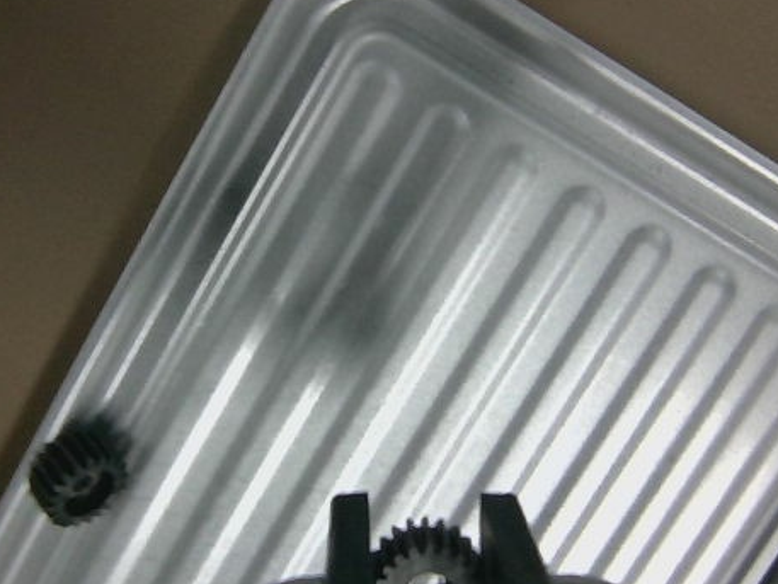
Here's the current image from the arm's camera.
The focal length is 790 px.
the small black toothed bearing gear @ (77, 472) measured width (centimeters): 2.6
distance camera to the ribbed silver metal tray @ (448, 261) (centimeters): 20.2
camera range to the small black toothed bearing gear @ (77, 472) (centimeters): 18.8
